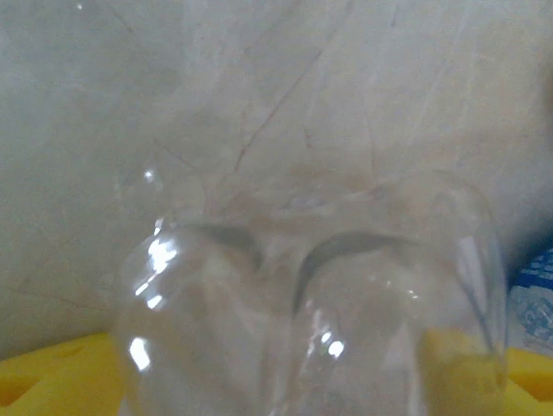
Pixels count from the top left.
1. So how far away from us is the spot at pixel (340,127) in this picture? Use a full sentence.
The distance from the camera to the spot at pixel (340,127) is 0.090 m.
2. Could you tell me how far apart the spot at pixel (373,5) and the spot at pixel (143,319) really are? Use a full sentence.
Taking depth into account, the spot at pixel (373,5) and the spot at pixel (143,319) are 0.084 m apart.
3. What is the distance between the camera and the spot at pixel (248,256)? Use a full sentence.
Measured from the camera, the spot at pixel (248,256) is 0.085 m away.
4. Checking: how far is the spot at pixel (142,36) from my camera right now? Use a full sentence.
From where the picture was taken, the spot at pixel (142,36) is about 0.067 m away.
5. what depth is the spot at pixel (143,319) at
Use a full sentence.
Along the camera's viewing axis, the spot at pixel (143,319) is 0.080 m out.
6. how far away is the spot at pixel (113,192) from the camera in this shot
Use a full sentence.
The camera sees the spot at pixel (113,192) at a depth of 0.075 m.
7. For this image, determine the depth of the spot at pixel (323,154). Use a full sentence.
From the lens, the spot at pixel (323,154) is about 0.091 m away.
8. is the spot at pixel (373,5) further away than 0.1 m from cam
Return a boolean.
false
